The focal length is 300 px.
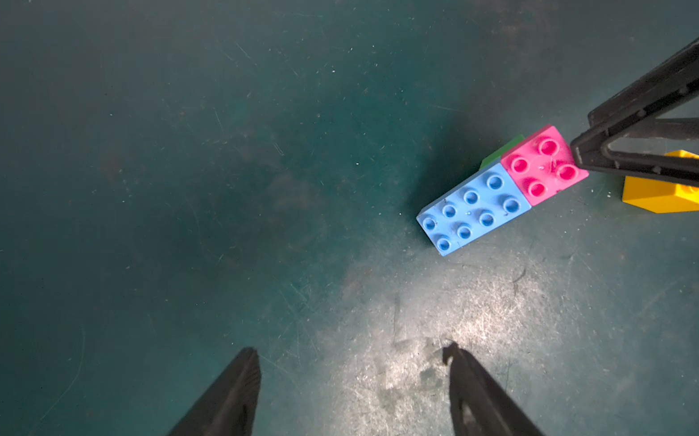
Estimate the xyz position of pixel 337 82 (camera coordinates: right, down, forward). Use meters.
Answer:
(-0.009, -0.097, 0.222)

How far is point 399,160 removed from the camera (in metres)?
0.221

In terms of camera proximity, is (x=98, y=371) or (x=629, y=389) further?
(x=629, y=389)

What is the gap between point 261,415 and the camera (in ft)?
0.670

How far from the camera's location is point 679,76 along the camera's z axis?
10.8cm

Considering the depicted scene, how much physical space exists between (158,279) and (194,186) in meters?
0.062

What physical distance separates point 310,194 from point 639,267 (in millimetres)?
259

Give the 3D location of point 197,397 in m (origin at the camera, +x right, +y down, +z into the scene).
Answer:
(-0.098, 0.108, 0.202)

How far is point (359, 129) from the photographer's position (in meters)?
0.221

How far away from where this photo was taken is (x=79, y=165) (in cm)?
20.6

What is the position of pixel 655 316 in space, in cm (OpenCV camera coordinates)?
(23.4, 7.0, 23.0)

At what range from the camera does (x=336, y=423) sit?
208 millimetres

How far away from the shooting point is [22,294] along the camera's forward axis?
0.651 feet

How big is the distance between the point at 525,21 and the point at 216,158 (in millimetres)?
266

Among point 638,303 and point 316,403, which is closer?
point 316,403

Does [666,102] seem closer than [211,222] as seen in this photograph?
Yes

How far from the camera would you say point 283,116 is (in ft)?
0.714

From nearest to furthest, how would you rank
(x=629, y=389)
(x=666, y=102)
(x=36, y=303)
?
(x=666, y=102), (x=36, y=303), (x=629, y=389)

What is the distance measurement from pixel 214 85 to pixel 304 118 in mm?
69

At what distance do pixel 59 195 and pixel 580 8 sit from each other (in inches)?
16.60

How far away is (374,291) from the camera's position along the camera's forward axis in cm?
21.5

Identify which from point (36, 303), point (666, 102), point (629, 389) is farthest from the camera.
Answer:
point (629, 389)

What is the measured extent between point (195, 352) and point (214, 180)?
10.8 centimetres
